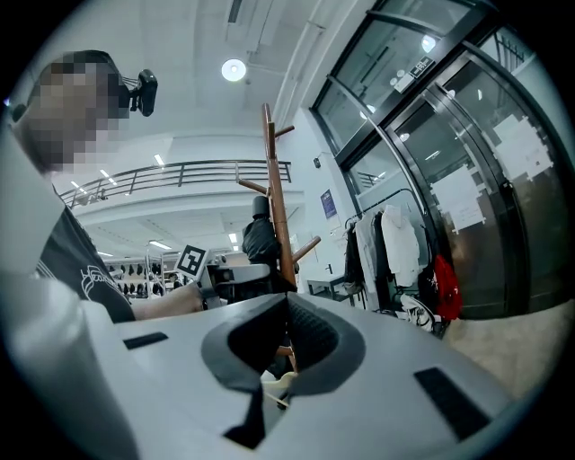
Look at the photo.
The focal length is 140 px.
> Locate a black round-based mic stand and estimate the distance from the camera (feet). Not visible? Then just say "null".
null
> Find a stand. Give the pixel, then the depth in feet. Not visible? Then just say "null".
(274, 199), 1.0 ft
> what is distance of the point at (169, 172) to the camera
7.5 ft.
